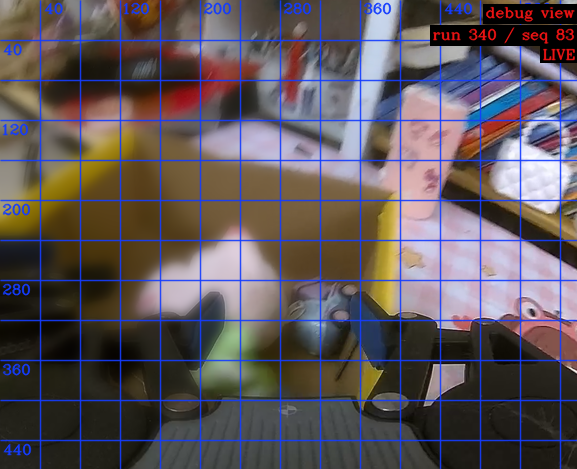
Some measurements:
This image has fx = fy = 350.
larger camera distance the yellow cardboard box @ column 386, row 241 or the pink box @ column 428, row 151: The pink box
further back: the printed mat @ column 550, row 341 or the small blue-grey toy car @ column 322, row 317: The printed mat
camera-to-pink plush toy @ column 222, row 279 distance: 0.22 m
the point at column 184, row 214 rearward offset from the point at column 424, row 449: 0.27 m
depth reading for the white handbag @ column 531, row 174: 0.43 m
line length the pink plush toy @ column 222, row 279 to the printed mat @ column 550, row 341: 0.35 m
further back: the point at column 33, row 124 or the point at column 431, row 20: The point at column 33, row 124
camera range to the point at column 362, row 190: 0.26 m
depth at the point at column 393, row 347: 0.09 m
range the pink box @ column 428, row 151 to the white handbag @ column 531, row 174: 0.20 m
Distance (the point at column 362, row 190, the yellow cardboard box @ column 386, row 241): 0.05 m
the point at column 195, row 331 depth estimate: 0.10 m
